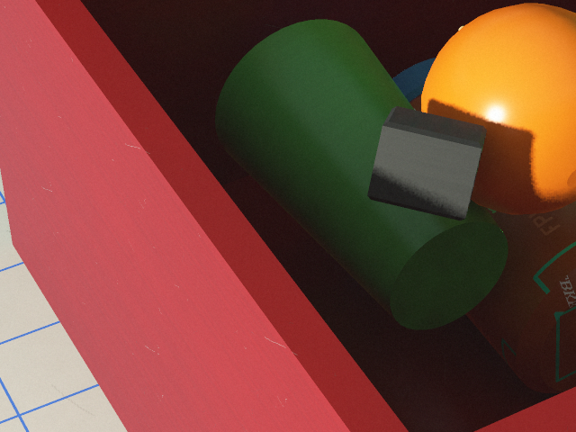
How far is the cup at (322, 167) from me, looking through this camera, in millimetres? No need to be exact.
approx. 627 mm
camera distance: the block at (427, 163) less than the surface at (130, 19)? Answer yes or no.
yes
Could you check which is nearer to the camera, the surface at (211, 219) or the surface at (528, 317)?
the surface at (211, 219)
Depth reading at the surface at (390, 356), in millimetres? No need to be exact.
approx. 685 mm
